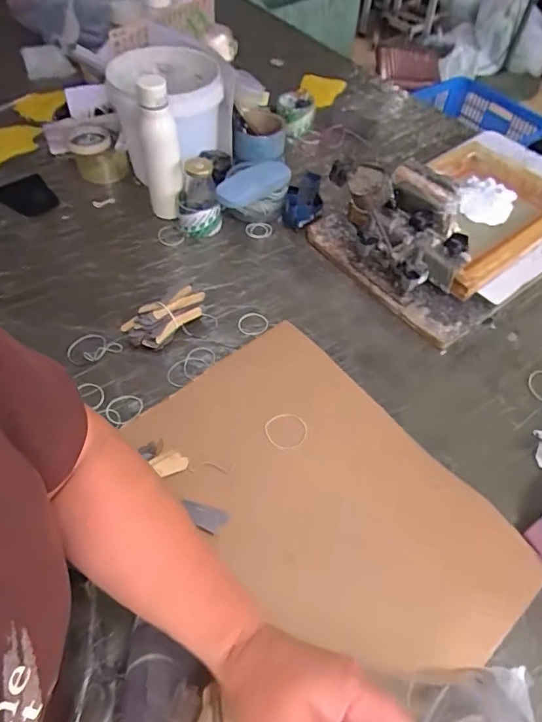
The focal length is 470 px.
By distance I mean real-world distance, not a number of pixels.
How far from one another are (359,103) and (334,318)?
75.1 cm

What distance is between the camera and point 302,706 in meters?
0.278

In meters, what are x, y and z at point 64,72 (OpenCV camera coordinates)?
(-0.523, -0.732, 1.195)

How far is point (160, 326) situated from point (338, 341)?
0.913ft

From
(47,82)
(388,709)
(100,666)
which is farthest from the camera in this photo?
(47,82)

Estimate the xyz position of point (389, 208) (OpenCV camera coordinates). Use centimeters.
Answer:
(20.5, -26.3, 81.3)

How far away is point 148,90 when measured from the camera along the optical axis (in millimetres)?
717

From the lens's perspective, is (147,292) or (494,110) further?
(494,110)

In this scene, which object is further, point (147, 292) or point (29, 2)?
point (29, 2)

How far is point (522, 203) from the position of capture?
0.911 meters

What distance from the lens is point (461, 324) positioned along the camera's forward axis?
2.528 ft

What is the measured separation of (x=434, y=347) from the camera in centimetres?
75.5

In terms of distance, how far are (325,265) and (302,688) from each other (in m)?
0.687

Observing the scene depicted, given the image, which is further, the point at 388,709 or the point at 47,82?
the point at 47,82

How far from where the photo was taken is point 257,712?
0.940ft

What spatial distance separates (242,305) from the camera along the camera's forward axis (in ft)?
2.614

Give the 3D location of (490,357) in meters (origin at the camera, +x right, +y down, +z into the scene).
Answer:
(0.349, -0.006, 0.749)

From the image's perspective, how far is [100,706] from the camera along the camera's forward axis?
46.4 centimetres

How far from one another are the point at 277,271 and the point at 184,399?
31.4 cm

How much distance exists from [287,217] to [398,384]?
0.401m

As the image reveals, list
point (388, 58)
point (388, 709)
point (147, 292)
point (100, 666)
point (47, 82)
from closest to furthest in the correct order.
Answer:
point (388, 709) → point (100, 666) → point (147, 292) → point (47, 82) → point (388, 58)

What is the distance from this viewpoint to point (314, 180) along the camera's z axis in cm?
92.3

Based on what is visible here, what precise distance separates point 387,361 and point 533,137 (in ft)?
4.075
